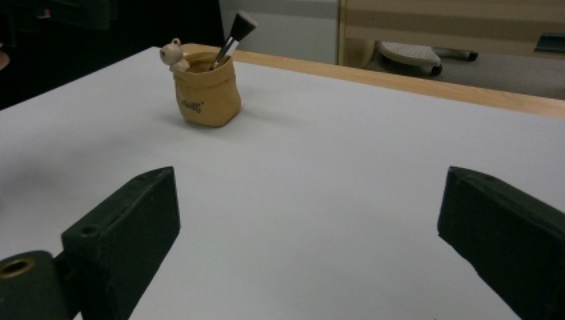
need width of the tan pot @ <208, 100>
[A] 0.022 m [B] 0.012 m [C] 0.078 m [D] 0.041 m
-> C
